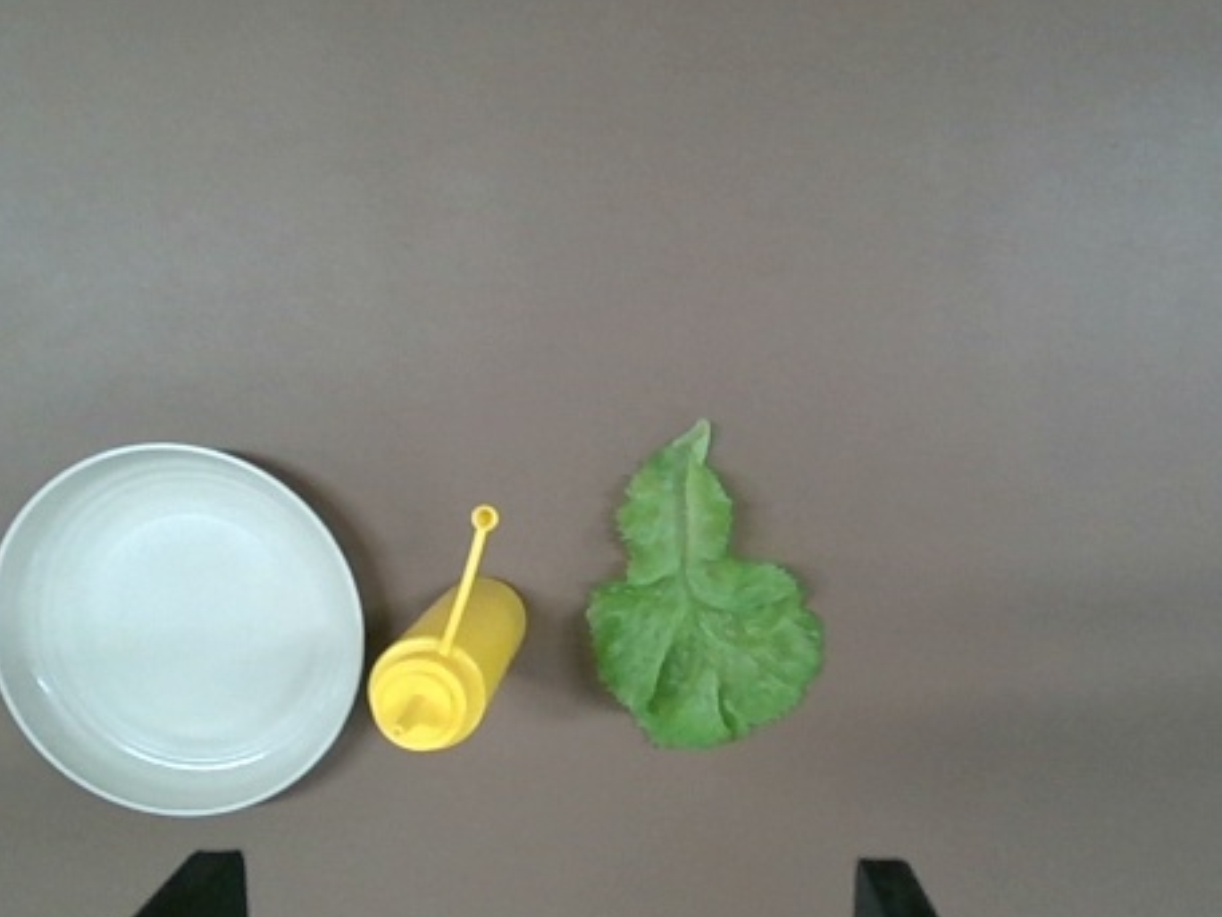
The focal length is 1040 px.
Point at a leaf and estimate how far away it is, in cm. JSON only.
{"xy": [708, 642], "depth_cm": 53.7}
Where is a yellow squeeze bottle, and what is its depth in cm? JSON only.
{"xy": [435, 682], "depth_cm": 40.3}
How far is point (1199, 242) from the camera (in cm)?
52.3
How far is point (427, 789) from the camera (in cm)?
56.8
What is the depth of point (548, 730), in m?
0.563
